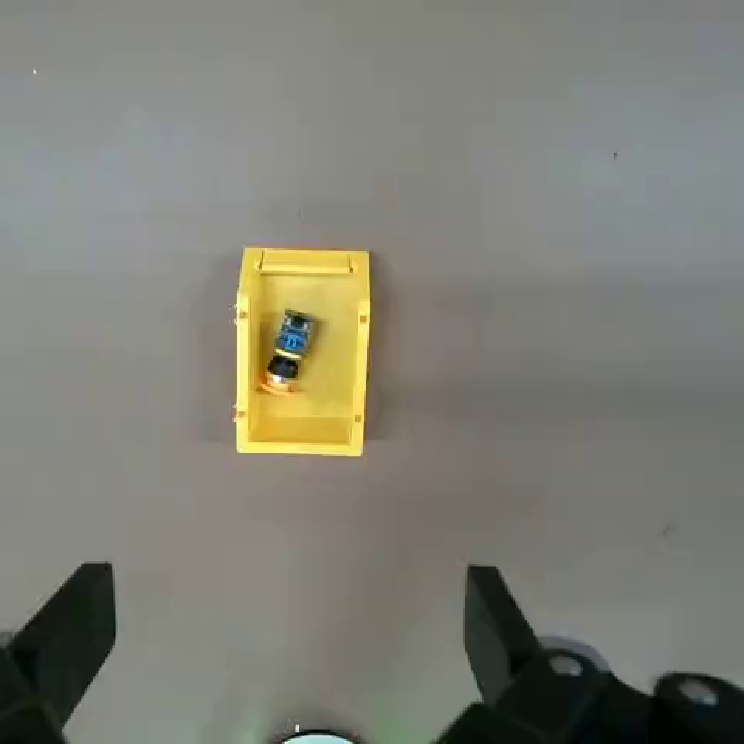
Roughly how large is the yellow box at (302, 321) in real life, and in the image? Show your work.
Real size ≈ 18.9 cm
Endpoints: (299, 455), (305, 249)
Apparent size = sqrt((305 - 299)^2 + (455 - 249)^2) = 206 px
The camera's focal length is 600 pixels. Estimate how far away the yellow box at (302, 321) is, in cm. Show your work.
Depth = focal length * real size / apparent size = 600 * 18.9 / 206 = 55.0 cm
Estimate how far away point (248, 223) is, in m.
0.564
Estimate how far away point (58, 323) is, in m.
0.584
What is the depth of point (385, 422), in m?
0.613
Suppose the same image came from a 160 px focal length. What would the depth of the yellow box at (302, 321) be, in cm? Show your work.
Depth = focal length * real size / apparent size = 160 * 18.9 / 206 = 14.7 cm
